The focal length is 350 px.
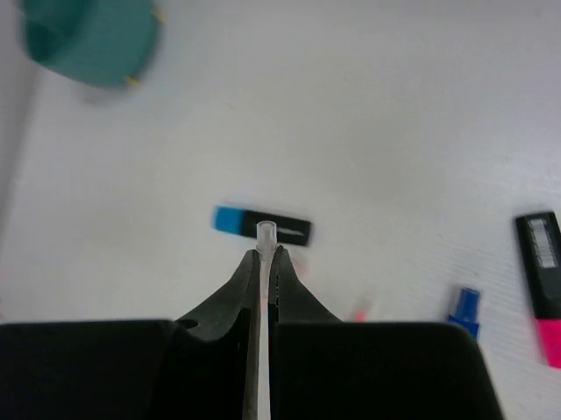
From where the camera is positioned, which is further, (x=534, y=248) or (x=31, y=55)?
(x=31, y=55)

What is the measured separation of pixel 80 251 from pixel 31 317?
0.144m

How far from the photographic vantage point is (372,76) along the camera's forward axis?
309 millimetres

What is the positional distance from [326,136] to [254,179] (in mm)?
85

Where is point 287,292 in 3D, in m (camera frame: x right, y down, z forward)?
(0.001, 0.022, 0.095)

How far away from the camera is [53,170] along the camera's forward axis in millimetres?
513

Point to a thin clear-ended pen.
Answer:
(265, 234)

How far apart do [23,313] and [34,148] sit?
0.257m

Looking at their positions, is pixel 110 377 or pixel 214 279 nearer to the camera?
pixel 110 377

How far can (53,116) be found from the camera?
525 millimetres

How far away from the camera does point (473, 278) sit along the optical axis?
10.31 inches

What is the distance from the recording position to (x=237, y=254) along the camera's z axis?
358mm

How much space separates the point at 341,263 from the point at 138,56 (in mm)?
344

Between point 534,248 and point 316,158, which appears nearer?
point 534,248

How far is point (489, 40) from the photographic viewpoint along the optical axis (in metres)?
0.269

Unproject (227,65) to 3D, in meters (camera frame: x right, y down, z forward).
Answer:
(-0.061, -0.164, 0.383)

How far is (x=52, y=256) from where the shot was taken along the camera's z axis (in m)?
0.499

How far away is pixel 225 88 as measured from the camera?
0.381 m
